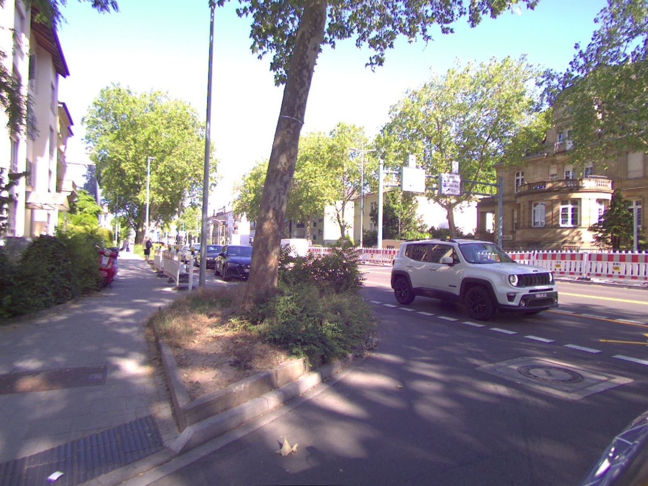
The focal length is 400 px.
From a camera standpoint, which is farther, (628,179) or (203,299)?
(628,179)

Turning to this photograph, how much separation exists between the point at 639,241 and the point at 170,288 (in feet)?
91.9

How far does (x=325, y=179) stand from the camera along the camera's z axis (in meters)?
54.0

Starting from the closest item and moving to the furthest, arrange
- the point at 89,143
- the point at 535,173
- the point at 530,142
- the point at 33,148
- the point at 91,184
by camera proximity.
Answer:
the point at 33,148, the point at 530,142, the point at 535,173, the point at 89,143, the point at 91,184

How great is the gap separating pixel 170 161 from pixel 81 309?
4071cm

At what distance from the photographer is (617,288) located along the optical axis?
13291 millimetres

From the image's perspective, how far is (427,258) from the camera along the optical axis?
10184mm

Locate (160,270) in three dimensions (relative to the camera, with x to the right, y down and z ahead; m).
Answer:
(-7.47, 1.21, 18.03)

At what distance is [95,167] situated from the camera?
174ft

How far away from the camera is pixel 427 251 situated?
10304 millimetres

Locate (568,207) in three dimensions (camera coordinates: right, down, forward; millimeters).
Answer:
(26042, -3644, 44144)

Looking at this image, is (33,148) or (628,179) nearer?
(33,148)

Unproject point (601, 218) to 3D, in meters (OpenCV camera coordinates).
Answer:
(24.08, -2.04, 36.13)

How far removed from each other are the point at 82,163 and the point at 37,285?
5890 cm

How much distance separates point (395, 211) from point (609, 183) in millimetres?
23411

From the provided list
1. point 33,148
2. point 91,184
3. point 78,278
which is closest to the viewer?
point 78,278

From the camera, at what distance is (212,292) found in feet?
29.8

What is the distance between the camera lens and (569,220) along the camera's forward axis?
36231mm

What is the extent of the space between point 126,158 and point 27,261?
4878 cm

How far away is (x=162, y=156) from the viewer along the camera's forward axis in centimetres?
4570

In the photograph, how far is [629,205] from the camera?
102 feet

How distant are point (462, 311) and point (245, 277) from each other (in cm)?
911

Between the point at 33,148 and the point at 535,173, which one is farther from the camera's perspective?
the point at 535,173
